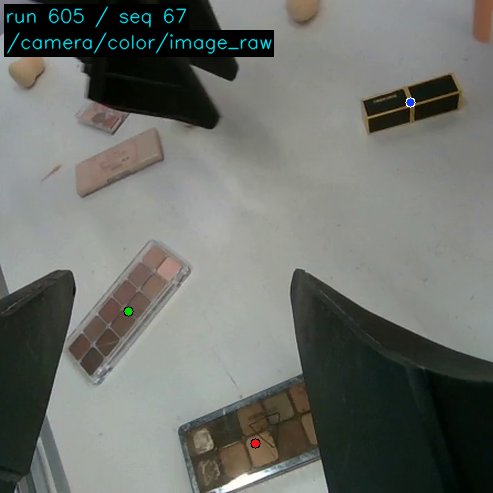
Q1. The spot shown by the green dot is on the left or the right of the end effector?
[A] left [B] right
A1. [A]

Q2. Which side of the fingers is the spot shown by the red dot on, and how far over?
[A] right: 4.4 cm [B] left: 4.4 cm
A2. [A]

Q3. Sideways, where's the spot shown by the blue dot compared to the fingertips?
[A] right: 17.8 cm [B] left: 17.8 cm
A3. [A]

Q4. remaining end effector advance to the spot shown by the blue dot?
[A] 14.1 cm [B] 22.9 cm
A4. [B]

